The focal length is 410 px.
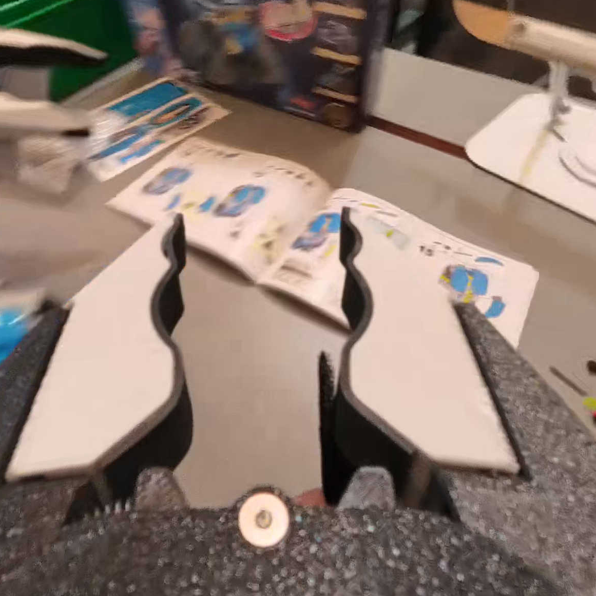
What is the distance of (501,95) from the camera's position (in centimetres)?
48.6

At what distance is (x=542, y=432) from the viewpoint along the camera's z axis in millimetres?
72

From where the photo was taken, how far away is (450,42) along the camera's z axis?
1842mm

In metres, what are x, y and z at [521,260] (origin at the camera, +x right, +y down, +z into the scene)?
(0.182, -0.037, 0.354)

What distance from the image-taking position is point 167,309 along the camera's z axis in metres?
0.10

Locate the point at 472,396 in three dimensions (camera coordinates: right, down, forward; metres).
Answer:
(0.030, 0.016, 0.076)

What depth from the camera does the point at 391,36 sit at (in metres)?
1.73

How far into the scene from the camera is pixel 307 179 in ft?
1.25

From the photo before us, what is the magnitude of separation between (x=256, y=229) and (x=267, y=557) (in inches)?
12.20

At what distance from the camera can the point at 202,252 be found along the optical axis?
35.6cm

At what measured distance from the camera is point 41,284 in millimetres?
335

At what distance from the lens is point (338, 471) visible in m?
0.26

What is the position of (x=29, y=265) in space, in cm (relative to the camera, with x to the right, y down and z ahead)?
(-23.8, -3.3, 34.5)
